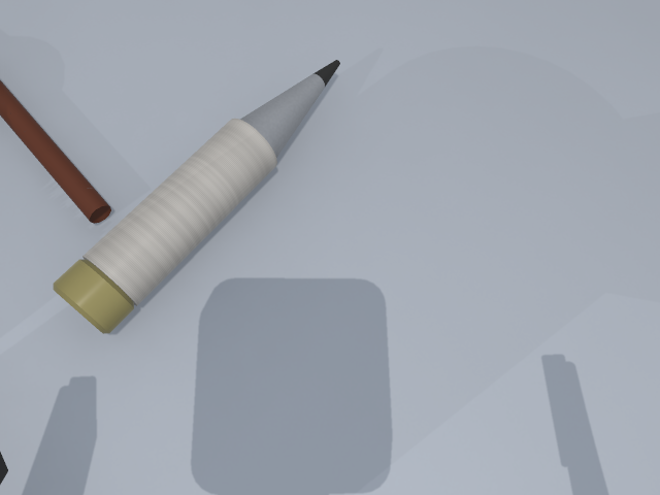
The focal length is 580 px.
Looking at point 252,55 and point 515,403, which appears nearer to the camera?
point 515,403

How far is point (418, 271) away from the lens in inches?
5.87

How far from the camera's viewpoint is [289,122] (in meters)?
0.151

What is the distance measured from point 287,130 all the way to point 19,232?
0.073 m

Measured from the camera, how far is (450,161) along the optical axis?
0.535 ft

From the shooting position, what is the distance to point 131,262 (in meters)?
0.129

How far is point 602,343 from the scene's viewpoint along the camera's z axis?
0.144 metres

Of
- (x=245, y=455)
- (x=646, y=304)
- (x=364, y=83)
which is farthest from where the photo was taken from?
(x=364, y=83)

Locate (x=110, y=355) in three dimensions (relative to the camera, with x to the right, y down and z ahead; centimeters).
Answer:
(-5.2, 2.5, 13.6)

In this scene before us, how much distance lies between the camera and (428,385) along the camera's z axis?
13.8cm

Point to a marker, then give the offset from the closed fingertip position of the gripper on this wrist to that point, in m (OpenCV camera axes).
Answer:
(185, 208), offset (-0.036, -0.032, 0.054)

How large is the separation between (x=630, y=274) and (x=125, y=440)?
13.2 centimetres

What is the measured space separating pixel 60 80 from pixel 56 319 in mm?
71

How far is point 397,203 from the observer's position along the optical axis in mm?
157

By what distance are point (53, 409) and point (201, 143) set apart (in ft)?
0.252

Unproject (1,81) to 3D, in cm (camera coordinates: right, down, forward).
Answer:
(-9.0, -4.5, 15.9)

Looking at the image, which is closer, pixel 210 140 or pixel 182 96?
pixel 210 140

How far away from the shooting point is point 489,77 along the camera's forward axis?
17.6cm
